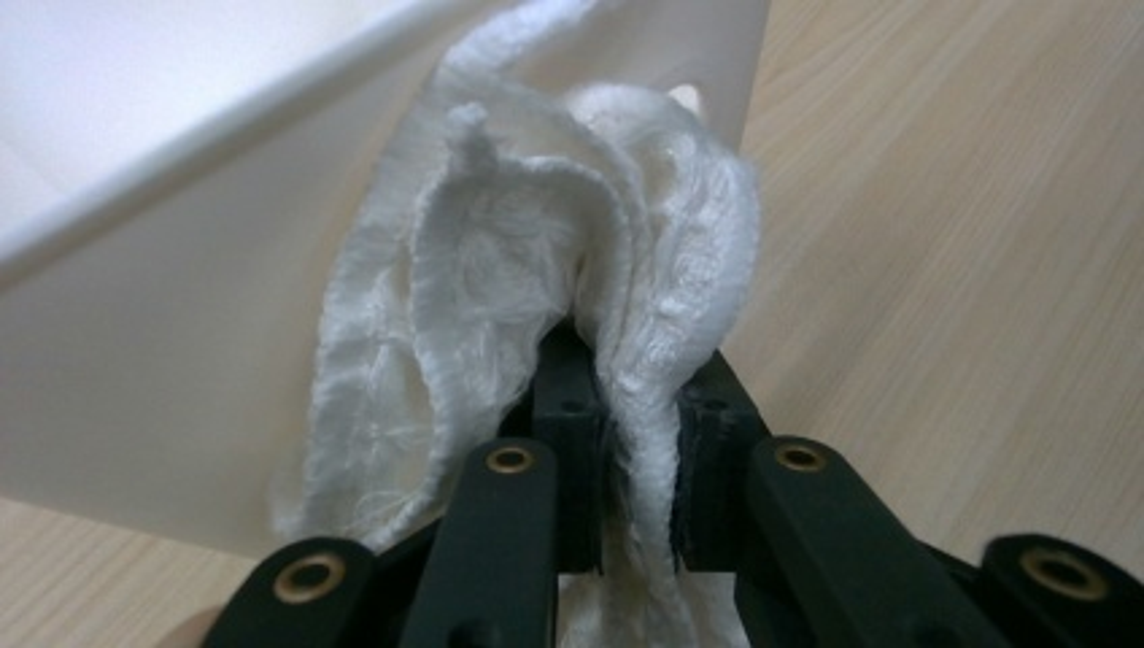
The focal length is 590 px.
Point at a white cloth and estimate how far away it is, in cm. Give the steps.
Pixel: (557, 206)
Edge pixels: (325, 312), (726, 328)
Span in the image = √((726 - 325)² + (328 - 312)²) = 401 px
True span ≈ 5.9 cm
Distance = focal length × true span / span in the image = 590 × 5.9 / 401 = 8.7 cm
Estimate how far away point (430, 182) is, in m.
0.083
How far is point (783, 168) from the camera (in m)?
0.240
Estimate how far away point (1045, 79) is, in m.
0.247
